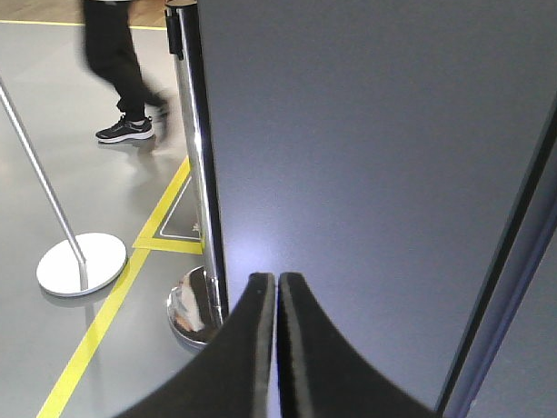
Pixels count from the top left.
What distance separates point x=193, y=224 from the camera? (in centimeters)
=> Looks like 169.8 centimeters.
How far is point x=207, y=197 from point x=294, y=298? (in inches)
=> It comes to 40.0 inches.
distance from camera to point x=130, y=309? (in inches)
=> Somewhere near 54.8 inches.
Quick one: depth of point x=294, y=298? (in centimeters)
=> Roughly 10.1 centimeters.
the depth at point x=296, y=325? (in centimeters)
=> 8.9 centimeters or so.
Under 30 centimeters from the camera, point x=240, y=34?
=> No
